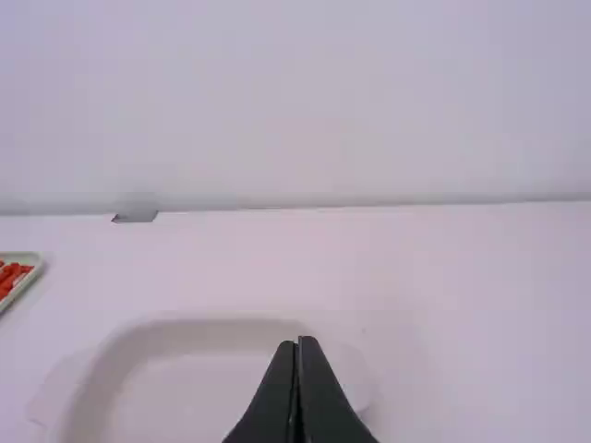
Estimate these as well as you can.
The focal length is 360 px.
In its own camera frame, must the tool tip rise or drop to point straight at the dish seen at (167, 370)? Answer: down
Along the line the hand is pointing, how far ahead of the fingertips does the dish seen at (167, 370) lie? [cm] Answer: about 16.0 cm
For the dish seen at (167, 370), what's the left/right correction for the gripper? [cm] Answer: 11.6 cm left
